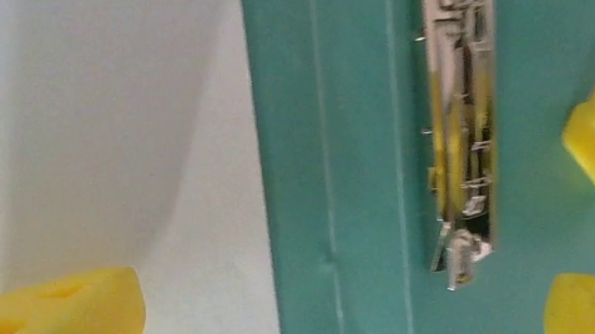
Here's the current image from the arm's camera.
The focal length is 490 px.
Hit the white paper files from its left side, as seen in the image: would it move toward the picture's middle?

yes

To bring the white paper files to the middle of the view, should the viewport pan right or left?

left

